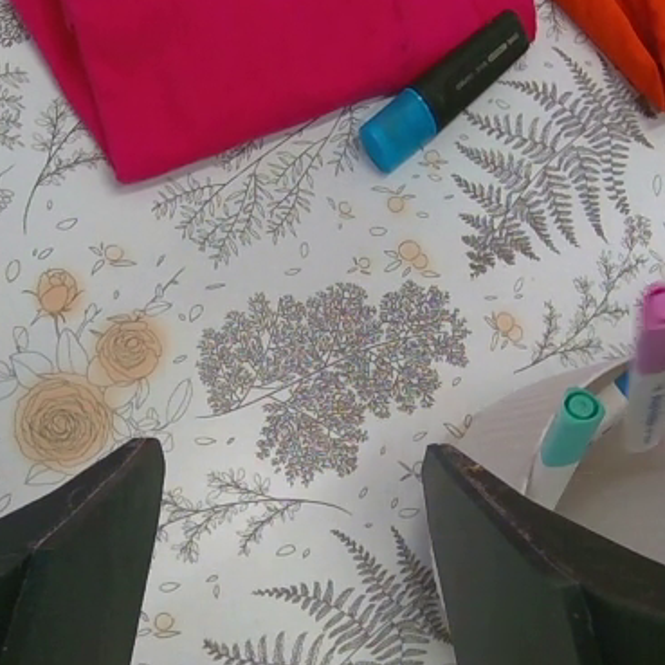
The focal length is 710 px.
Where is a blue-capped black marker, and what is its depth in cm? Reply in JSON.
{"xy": [413, 118], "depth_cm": 33.6}
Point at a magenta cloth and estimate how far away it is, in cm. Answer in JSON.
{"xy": [190, 45], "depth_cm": 30.7}
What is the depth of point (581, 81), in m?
0.39
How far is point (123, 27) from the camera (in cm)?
30.0
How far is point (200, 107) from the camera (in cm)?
30.5
